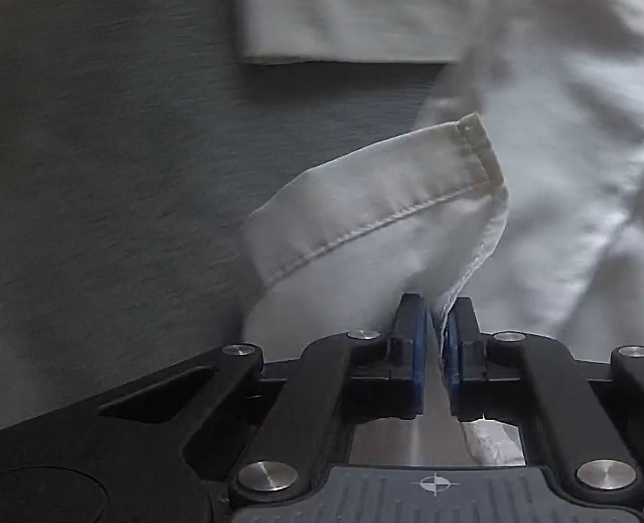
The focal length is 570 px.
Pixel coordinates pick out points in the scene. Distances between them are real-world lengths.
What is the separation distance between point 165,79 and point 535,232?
5.40 inches

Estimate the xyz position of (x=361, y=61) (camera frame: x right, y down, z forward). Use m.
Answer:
(0.013, -0.070, 0.193)

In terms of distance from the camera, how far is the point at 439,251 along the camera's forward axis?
14.2cm

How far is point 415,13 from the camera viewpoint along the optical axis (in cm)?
20.2

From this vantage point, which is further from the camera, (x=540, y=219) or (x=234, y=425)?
(x=540, y=219)

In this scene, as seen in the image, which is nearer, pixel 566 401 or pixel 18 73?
pixel 566 401

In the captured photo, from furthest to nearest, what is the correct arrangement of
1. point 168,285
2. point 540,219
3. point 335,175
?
point 540,219, point 168,285, point 335,175

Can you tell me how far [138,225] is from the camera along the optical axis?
16.7cm

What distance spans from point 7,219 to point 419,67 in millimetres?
153

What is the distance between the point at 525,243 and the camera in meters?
0.188

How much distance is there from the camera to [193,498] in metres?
0.067

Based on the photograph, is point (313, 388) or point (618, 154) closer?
point (313, 388)

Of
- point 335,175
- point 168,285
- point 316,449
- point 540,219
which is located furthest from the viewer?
point 540,219

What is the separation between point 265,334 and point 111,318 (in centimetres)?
4.8

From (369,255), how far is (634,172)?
0.404 feet

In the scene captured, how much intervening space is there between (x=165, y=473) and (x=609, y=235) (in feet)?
0.578

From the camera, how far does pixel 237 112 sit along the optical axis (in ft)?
0.600

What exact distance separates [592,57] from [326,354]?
0.188m

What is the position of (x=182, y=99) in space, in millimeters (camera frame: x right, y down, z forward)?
(-47, -51, 180)

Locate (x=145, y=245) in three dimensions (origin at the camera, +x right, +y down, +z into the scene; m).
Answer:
(-0.053, -0.004, 0.166)

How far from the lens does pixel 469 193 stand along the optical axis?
0.143 m

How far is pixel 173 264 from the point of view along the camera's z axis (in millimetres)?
166

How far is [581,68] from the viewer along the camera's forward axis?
211mm
